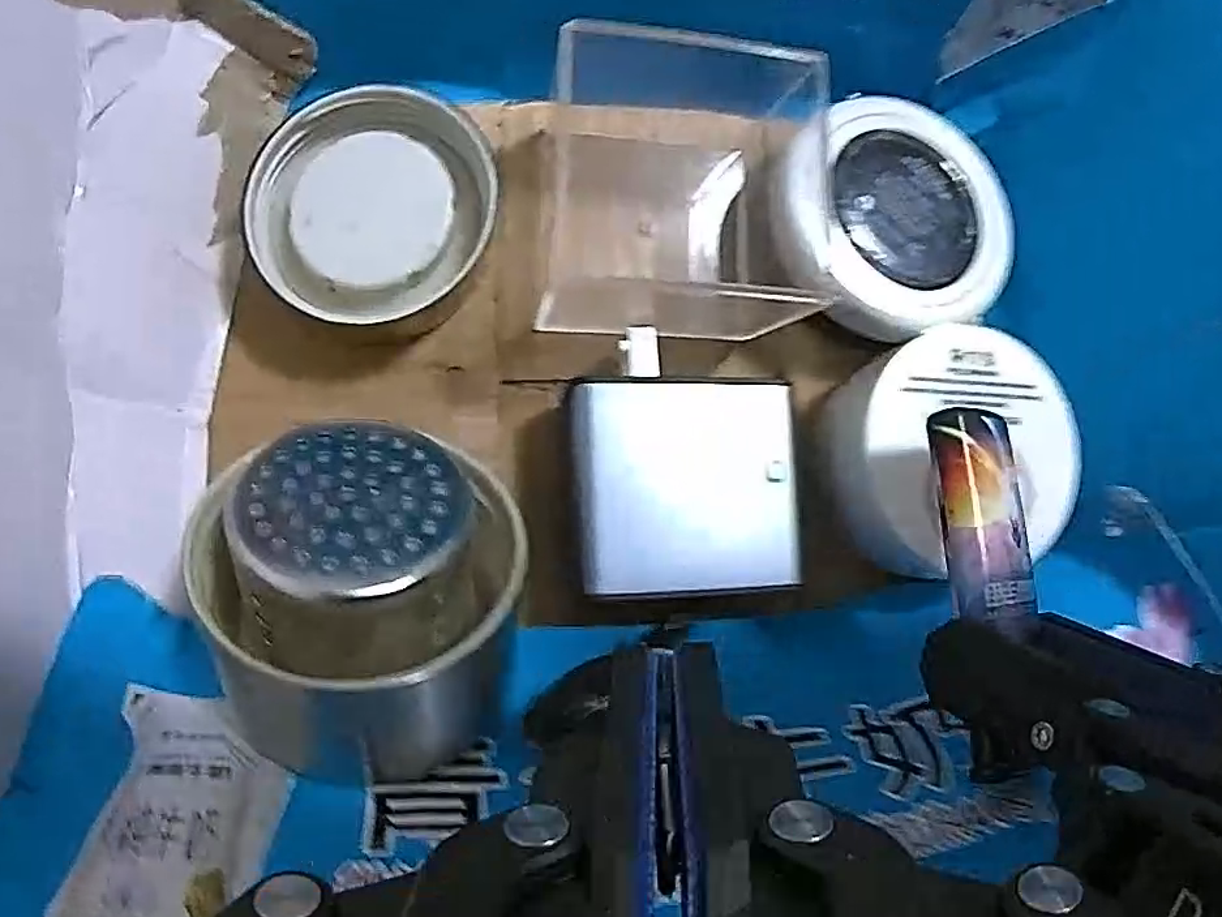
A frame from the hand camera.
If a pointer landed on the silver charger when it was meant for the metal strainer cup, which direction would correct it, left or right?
Left
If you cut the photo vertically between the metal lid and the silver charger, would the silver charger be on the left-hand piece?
No
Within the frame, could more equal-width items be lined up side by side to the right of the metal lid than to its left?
Yes
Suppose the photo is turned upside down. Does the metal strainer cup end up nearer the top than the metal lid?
Yes
